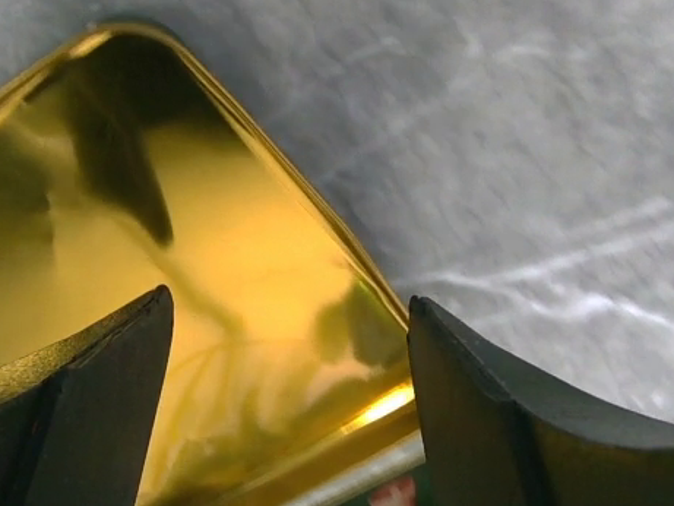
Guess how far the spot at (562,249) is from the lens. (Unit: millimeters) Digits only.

193

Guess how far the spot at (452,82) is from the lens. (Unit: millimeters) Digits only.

145

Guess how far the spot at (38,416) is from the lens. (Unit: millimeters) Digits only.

78

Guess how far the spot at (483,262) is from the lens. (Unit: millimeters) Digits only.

189

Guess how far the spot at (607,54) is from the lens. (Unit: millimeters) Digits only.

151

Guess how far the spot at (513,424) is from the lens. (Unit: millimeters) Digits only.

74

